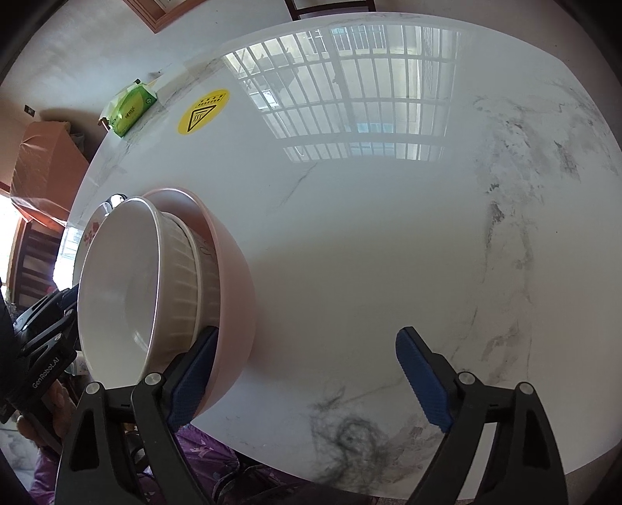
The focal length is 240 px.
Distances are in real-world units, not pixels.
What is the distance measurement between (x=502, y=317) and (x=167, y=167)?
0.397 meters

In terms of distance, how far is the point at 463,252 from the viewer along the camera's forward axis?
0.143 meters

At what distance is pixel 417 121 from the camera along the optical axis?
0.176 metres

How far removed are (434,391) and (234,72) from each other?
47.1 cm

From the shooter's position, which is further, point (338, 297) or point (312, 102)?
point (312, 102)

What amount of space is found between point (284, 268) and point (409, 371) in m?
0.116

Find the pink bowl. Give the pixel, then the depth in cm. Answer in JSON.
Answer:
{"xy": [233, 280], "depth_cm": 10.2}

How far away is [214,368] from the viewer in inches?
3.41

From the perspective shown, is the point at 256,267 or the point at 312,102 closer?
the point at 256,267

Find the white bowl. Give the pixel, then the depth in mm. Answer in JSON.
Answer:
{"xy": [124, 292], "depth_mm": 137}

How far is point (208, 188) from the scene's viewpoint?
0.226 meters

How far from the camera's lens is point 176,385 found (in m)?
0.065

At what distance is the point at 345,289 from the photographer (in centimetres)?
16.2

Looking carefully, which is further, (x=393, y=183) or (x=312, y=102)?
(x=312, y=102)

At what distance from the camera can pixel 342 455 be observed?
0.132 metres

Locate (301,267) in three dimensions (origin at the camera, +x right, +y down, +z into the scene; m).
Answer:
(-0.006, 0.002, 0.175)

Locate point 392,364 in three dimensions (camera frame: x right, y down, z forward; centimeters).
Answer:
(5.4, 6.6, 14.1)

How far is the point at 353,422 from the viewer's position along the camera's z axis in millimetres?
138

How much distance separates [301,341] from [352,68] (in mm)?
306
